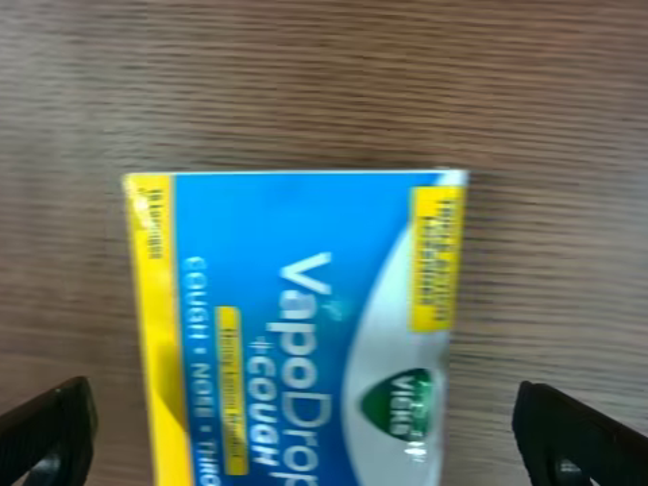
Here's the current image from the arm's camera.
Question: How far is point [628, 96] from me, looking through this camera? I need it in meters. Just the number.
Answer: 0.120

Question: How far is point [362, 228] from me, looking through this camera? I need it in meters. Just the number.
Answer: 0.101

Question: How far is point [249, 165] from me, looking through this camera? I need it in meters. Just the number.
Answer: 0.129

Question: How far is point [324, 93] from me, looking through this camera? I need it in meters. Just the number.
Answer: 0.124

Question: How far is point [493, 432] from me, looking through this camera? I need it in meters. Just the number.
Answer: 0.142

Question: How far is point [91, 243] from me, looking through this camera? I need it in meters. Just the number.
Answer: 0.137

